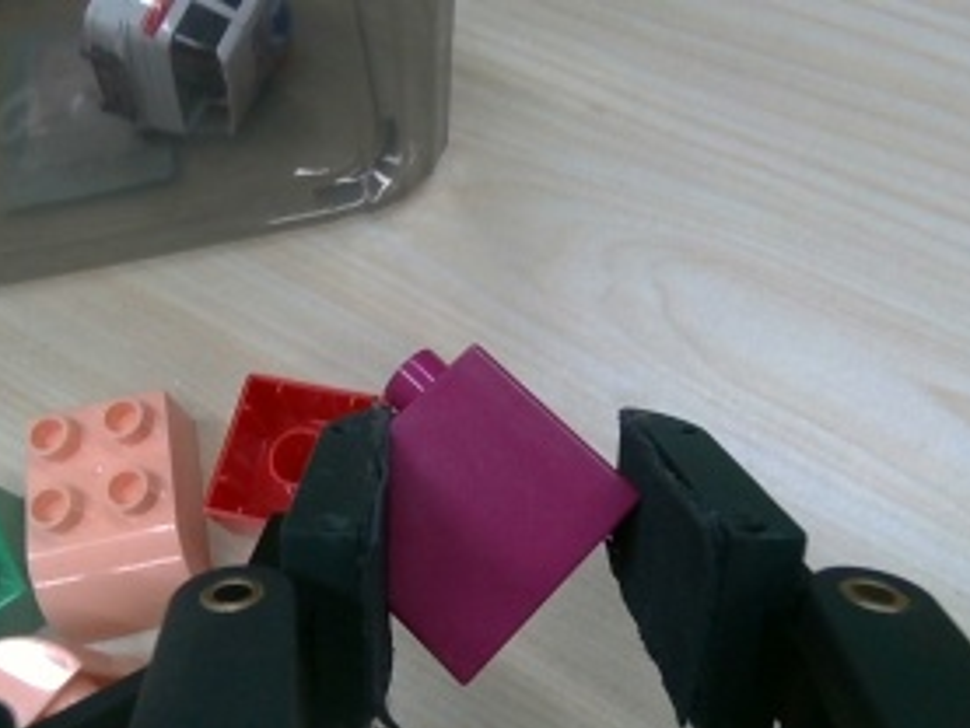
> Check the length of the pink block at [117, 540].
50 mm
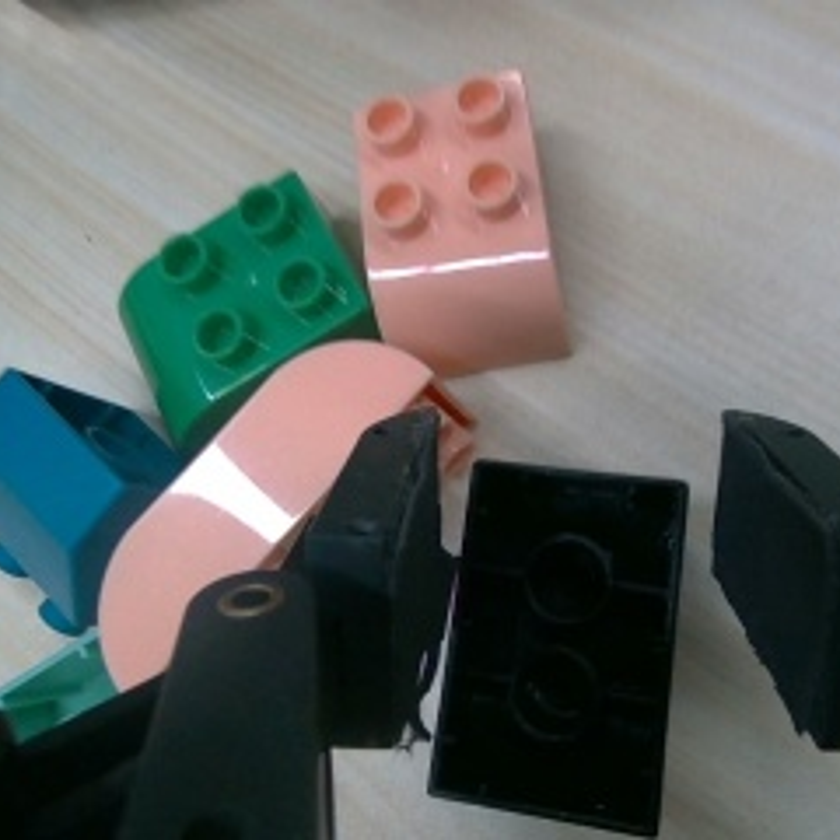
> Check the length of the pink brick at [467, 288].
49 mm
